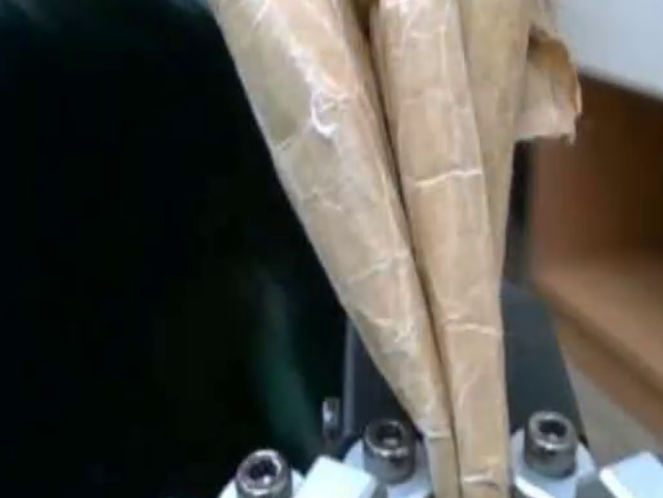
the surface at <541, 278> compared to the surface at <633, 425>, nearer:
The surface at <633, 425>.
more remote of the surface at <621, 422> and the surface at <623, 145>:
The surface at <623, 145>.
estimated depth of the surface at <604, 419>:
0.692 m.
